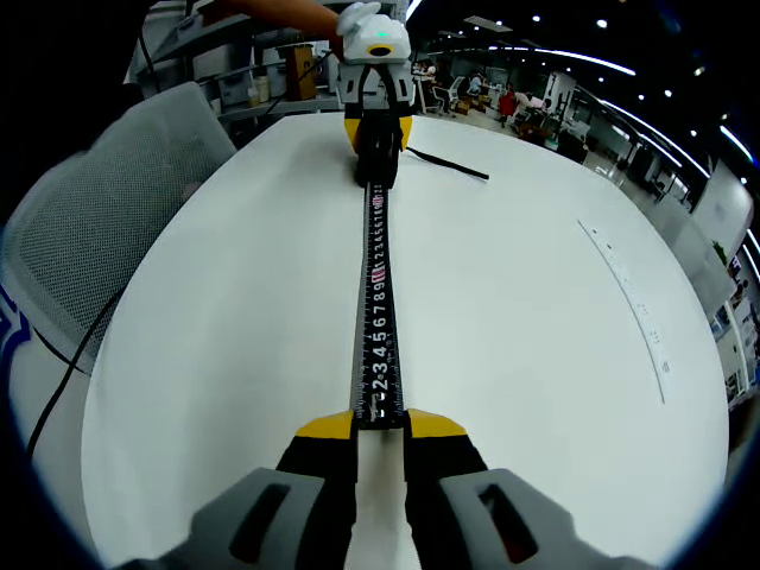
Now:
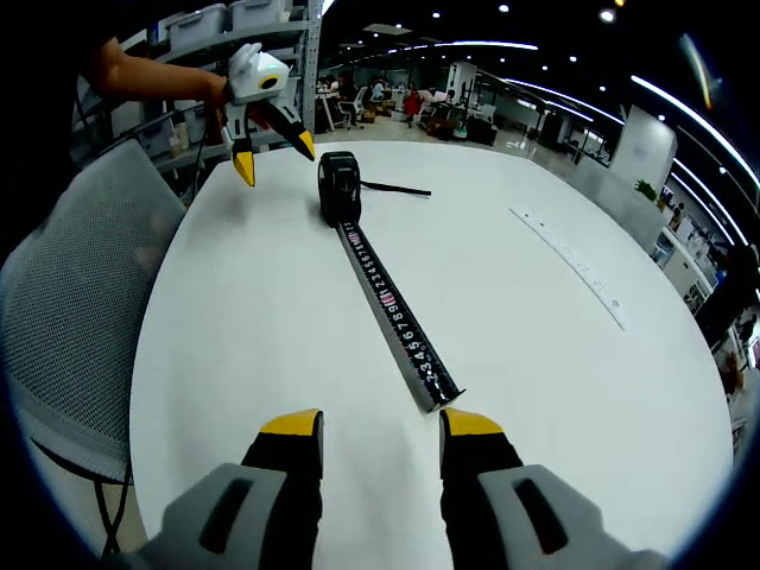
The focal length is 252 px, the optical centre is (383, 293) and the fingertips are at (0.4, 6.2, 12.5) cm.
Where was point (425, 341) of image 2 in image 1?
[395, 335]
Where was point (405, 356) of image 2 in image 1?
[364, 347]
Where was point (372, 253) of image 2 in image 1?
[386, 220]
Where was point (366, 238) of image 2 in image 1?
[388, 203]
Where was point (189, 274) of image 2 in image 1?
[208, 215]
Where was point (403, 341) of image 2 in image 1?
[368, 328]
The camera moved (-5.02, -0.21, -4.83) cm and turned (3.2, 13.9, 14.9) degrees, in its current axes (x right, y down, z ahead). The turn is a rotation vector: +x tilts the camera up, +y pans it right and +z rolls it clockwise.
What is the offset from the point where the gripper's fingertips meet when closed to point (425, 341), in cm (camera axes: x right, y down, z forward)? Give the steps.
Match in image 1: (395, 335)
Lens distortion: small
With the camera's turn undone = (395, 335) rotated by (-3.2, -13.9, -14.9) degrees = (346, 354)
Shift in x = 346 - 425 = -79 px
Pixels from centre = 346 - 383 = -37 px
Depth = (focal length * move right - pixels from centre * move ahead) / shift = (252 * (-5.02) - (-37) * (-4.83)) / (-79) = (-1265.04 - 178.71) / (-79) = -1443.75 / (-79) = 18.3 cm
Right of the camera = (x - centre x) * depth / focal length = (425 - 383) * 18.3 / 252 = 3.1 cm
Down from the camera = (y - centre y) * depth / focal length = (341 - 293) * 18.3 / 252 = 3.5 cm
From the fingertips = (right, down, depth) - fingertips = (3.1, 3.5, 18.3) - (0.4, 6.2, 12.5) = (2.7, -2.7, 5.8) cm
Would the fingertips close on that exact spot? no
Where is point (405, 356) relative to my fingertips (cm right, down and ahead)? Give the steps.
Match in image 1: (364, 347)
Lens distortion: small
With the camera's turn undone = (364, 347) rotated by (-3.2, -13.9, -14.9) degrees = (318, 376)
Shift in x = 318 - 405 = -87 px
Pixels from centre = 318 - 383 = -65 px
Depth = (focal length * move right - pixels from centre * move ahead) / shift = (252 * (-5.02) - (-65) * (-4.83)) / (-87) = (-1265.04 - 313.95) / (-87) = -1578.99 / (-87) = 18.1 cm
Right of the camera = (x - centre x) * depth / focal length = (405 - 383) * 18.1 / 252 = 1.6 cm
Down from the camera = (y - centre y) * depth / focal length = (356 - 293) * 18.1 / 252 = 4.5 cm
From the fingertips = (right, down, depth) - fingertips = (1.6, 4.5, 18.1) - (0.4, 6.2, 12.5) = (1.2, -1.7, 5.6) cm
Would the fingertips close on that exact spot? no
